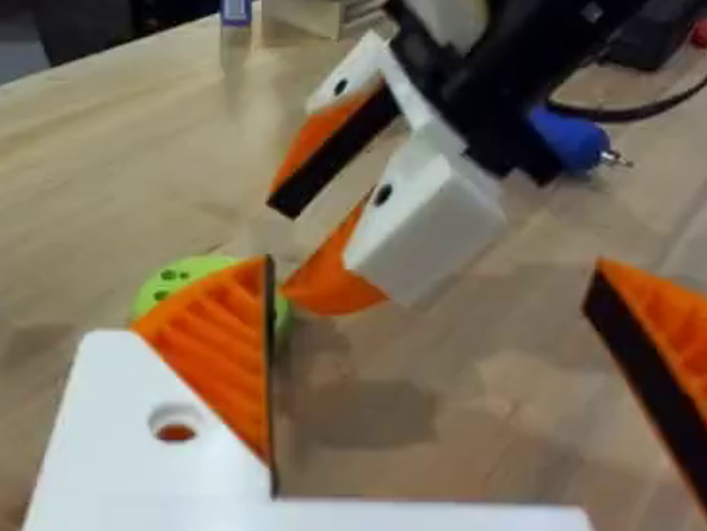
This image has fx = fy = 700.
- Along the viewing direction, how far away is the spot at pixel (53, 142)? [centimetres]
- 55.1cm
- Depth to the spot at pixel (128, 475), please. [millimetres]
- 98mm
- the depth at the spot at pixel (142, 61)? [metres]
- 0.694m
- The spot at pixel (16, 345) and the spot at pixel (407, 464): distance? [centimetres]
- 22.2cm
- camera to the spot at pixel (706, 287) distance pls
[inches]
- 19.5in
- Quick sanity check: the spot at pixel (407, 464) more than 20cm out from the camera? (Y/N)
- Y
